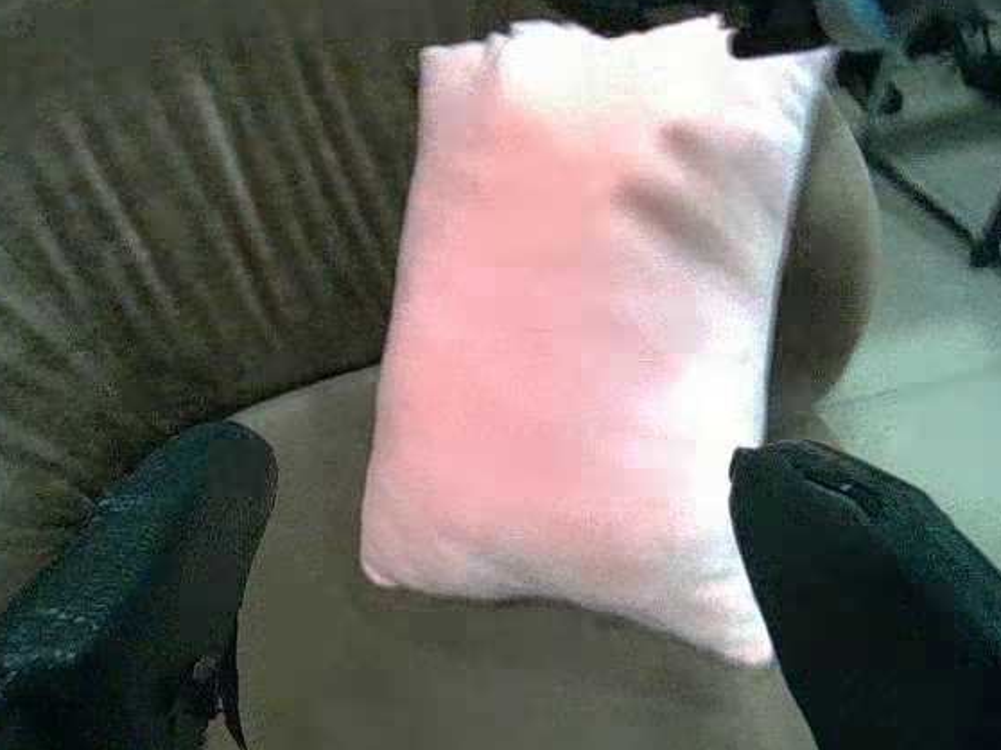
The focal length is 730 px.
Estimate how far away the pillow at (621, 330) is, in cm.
45.8
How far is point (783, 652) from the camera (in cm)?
8.9
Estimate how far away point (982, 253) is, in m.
1.199
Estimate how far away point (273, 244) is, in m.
0.617
